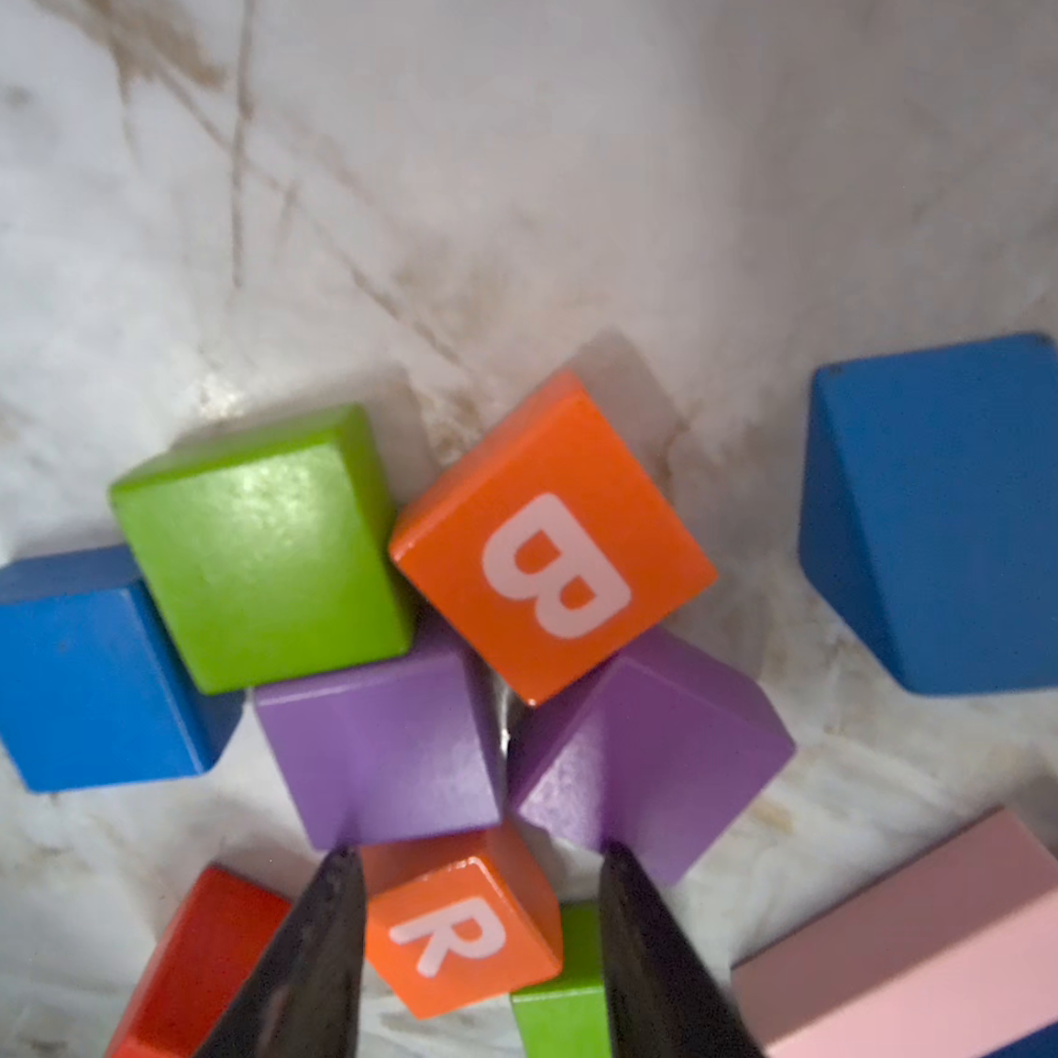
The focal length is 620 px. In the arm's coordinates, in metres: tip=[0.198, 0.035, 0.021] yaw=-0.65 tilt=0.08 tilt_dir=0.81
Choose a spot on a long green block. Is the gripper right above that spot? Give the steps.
Long green block: pixel (258, 517)
Where the gripper would land: (483, 880)
Error right in the picture ≈ -0.027 m
Error up in the picture ≈ 0.056 m
Picture right, in the arm's axes = (cos(yaw), sin(yaw)) = (cos(-0.65), sin(-0.65)) = (0.796, -0.605)
Picture up, in the arm's axes = (-sin(yaw), cos(yaw)) = (0.605, 0.796)
Move = error right × picture right + error up × picture up = -0.027 × (0.796, -0.605) + 0.056 × (0.605, 0.796) = (0.012, 0.061) m
New position = tip + move = (0.198, 0.035) + (0.012, 0.061) = (0.210, 0.096) m
Length of the move = √(0.012² + 0.061²) = 0.062 m
Lined up (within 0.02 m)? 0.062 ≥ 0.02, so no
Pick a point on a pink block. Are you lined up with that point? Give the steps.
Pink block: pixel (973, 949)
Where the gripper would land: (483, 880)
Error right in the picture ≈ 0.079 m
Error up in the picture ≈ -0.013 m
Picture right, in the arm's axes = (cos(yaw), sin(yaw)) = (cos(-0.65), sin(-0.65)) = (0.796, -0.605)
Picture up, in the arm's axes = (-sin(yaw), cos(yaw)) = (0.605, 0.796)
Move = error right × picture right + error up × picture up = 0.079 × (0.796, -0.605) + (-0.013) × (0.605, 0.796) = (0.055, -0.058) m
New position = tip + move = (0.198, 0.035) + (0.055, -0.058) = (0.253, -0.023) m
Length of the move = √(0.055² + (-0.058)²) = 0.080 m
Lined up (within 0.02 m)? 0.080 ≥ 0.02, so no
